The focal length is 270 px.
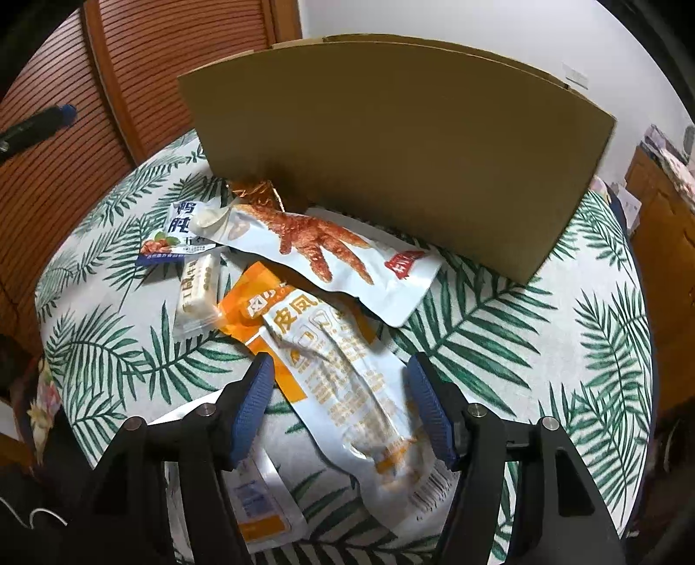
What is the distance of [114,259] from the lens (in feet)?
0.632

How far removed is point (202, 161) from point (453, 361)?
34.3 cm

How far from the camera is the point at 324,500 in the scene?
0.092m

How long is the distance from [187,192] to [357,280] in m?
0.224

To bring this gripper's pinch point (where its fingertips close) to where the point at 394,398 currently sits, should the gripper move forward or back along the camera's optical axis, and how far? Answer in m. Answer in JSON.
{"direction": "back", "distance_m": 0.022}

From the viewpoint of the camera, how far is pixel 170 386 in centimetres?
12.5

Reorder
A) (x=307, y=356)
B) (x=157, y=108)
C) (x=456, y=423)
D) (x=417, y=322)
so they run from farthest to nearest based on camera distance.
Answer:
(x=157, y=108) > (x=417, y=322) > (x=307, y=356) > (x=456, y=423)

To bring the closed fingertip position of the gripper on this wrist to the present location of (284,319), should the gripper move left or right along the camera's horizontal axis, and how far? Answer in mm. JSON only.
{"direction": "left", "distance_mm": 28}

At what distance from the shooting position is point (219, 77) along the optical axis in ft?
0.435

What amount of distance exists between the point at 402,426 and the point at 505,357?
7.1 cm

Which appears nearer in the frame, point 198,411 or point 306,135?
point 198,411

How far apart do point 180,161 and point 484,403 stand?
41.7 cm

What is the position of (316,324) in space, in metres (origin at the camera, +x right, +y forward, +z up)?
(-0.011, 0.123, -0.017)

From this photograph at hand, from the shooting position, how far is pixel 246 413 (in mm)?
80

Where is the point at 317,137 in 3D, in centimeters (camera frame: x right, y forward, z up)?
(-1.4, 14.6, 9.3)

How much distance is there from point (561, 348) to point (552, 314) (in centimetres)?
2.4

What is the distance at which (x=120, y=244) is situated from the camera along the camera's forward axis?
20.5 cm

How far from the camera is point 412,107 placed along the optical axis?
0.335 feet

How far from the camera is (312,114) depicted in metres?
0.133

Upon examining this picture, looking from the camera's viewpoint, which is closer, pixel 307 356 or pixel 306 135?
pixel 307 356

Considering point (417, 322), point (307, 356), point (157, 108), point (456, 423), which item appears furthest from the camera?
point (157, 108)

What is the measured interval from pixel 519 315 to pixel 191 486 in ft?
0.564

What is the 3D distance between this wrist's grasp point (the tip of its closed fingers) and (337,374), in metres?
0.017

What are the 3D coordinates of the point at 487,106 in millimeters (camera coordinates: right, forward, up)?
(63, 82, 77)

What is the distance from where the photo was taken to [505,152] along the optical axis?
3.69 inches

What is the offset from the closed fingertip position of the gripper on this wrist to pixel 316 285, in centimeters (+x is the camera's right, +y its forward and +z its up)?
(-1.3, 0.6, 3.8)

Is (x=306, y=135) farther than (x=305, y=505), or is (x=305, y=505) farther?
(x=306, y=135)
